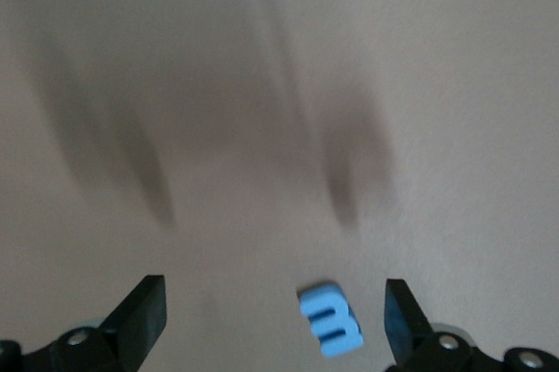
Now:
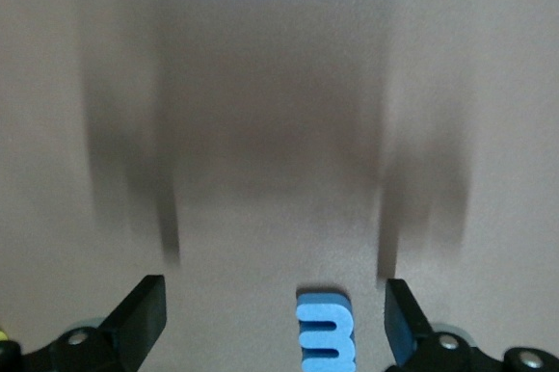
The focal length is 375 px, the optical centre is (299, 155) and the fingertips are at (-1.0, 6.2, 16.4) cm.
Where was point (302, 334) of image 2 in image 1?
[312, 325]
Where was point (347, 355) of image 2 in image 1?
[352, 330]
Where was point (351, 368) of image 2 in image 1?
[359, 341]
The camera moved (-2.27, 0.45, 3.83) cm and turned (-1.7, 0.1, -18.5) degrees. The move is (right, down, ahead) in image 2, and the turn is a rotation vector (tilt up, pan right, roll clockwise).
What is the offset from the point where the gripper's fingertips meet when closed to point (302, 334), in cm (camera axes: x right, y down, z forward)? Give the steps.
Match in image 1: (312, 325)
Lens distortion: small
Corrected for the turn = (312, 325) rotated by (1.7, -0.1, 18.5) degrees = (259, 307)
Disparity in x = 259 - 302 = -43 px
Pixels from centre = 259 - 299 = -40 px
Depth = (focal length × move right - pixels from centre × move ahead) / disparity = (375 × (-2.27) - (-40) × 3.83) / (-43) = (-851.25 - (-153.2)) / (-43) = -698.05 / (-43) = 16.2 cm
Right of the camera = (x - centre x) × depth / focal length = (302 - 299) × 16.2 / 375 = 0.1 cm
Down from the camera = (y - centre y) × depth / focal length = (334 - 155) × 16.2 / 375 = 7.7 cm
Offset = (right, down, depth) - fingertips = (0.1, 7.7, 16.2) - (-1.0, 6.2, 16.4) = (1.1, 1.5, -0.2) cm
Is that point where the fingertips would close? maybe
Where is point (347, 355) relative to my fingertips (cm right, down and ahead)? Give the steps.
Match in image 1: (352, 330)
Lens distortion: small
Corrected for the turn = (352, 330) rotated by (1.7, -0.1, 18.5) degrees = (295, 324)
Disparity in x = 295 - 347 = -52 px
Pixels from centre = 295 - 299 = -4 px
Depth = (focal length × move right - pixels from centre × move ahead) / disparity = (375 × (-2.27) - (-4) × 3.83) / (-52) = (-851.25 - (-15.32)) / (-52) = -835.93 / (-52) = 16.1 cm
Right of the camera = (x - centre x) × depth / focal length = (347 - 299) × 16.1 / 375 = 2.1 cm
Down from the camera = (y - centre y) × depth / focal length = (355 - 155) × 16.1 / 375 = 8.6 cm
Offset = (right, down, depth) - fingertips = (2.1, 8.6, 16.1) - (-1.0, 6.2, 16.4) = (3.1, 2.4, -0.3) cm
Is that point where the fingertips would close? no
